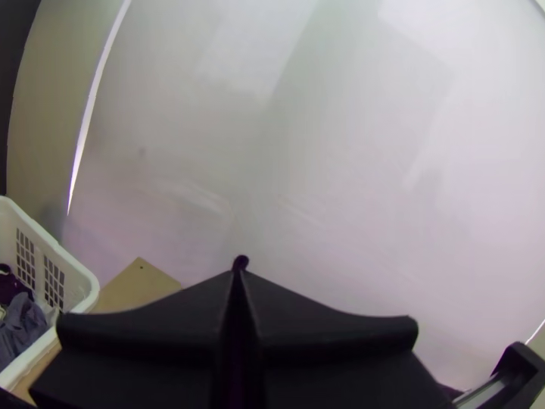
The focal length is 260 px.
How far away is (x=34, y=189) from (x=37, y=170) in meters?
0.093

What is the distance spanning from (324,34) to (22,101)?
1097 millimetres

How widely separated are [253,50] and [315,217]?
38.2cm

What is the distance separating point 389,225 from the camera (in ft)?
1.794

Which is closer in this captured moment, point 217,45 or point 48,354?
point 48,354

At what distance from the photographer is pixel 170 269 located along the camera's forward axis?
66.4cm

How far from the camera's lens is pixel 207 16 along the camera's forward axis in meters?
0.463

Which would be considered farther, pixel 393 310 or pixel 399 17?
pixel 393 310

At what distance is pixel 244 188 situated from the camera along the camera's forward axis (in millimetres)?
569

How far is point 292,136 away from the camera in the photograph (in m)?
0.523

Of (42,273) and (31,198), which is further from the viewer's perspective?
(31,198)

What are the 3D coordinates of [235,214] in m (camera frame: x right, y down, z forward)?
(-0.085, 0.023, 0.590)

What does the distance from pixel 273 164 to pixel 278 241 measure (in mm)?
176

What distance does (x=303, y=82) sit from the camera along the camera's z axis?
487 millimetres

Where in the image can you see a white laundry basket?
(3,220)

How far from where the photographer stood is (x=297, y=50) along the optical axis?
46.8 centimetres

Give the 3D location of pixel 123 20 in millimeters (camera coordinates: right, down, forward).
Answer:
(-371, -497, 481)

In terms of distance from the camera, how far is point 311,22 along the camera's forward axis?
0.444 meters
